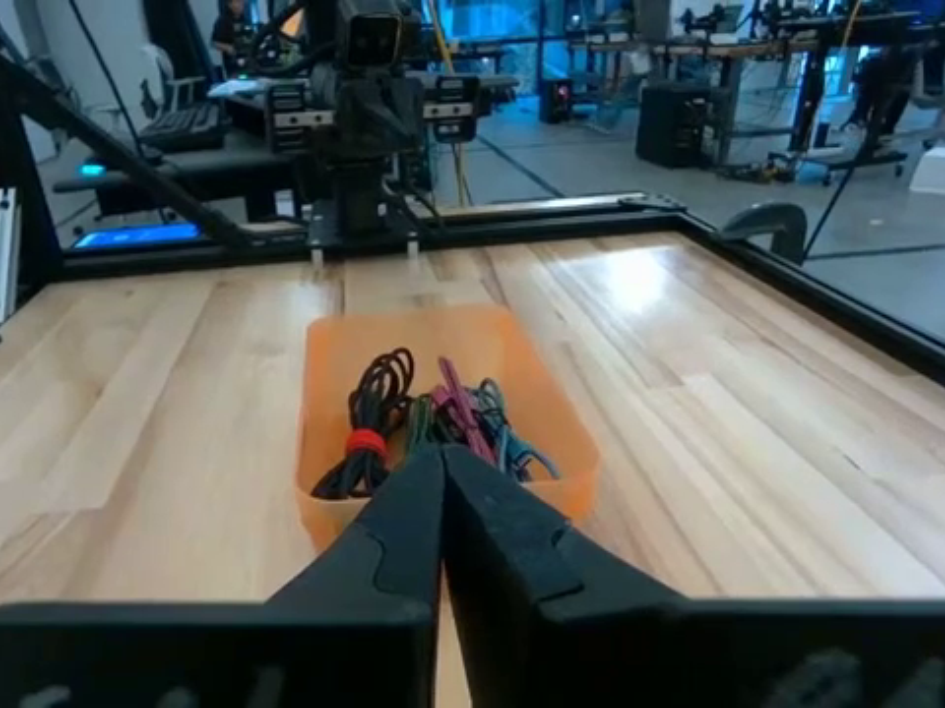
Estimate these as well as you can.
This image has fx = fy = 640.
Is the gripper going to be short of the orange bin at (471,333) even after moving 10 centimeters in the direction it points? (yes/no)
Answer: Yes
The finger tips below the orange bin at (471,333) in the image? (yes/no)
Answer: Yes
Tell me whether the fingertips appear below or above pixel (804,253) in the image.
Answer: Below
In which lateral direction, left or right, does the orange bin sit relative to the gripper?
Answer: right
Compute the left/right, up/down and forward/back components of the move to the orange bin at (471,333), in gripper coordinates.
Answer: 4.6 centimeters to the right, 7.4 centimeters down, 29.8 centimeters forward
